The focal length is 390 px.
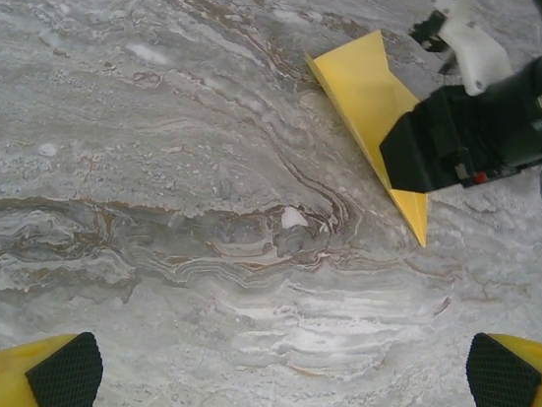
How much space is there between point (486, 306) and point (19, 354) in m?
0.358

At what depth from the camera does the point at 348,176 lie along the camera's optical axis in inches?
13.38

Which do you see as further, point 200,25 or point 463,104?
point 200,25

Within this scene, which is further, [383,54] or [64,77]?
[383,54]

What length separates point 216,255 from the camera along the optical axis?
27.3cm

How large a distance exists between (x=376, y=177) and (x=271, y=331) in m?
0.170

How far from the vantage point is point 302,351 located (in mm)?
267

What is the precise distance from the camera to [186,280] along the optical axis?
0.853 feet

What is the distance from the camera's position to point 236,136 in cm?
31.7

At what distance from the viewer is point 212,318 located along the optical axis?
10.08 inches

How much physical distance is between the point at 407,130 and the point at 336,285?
4.95 inches

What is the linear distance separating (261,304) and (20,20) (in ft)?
0.911

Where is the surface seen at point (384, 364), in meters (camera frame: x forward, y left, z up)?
(0.283, -0.084, -0.120)

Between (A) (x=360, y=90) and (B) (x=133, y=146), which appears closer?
(B) (x=133, y=146)

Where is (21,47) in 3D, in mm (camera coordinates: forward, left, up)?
(286, 183, 114)

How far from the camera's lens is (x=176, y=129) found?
30.2 centimetres

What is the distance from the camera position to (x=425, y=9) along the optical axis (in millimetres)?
484

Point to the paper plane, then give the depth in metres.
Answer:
[364, 84], 0.358 metres
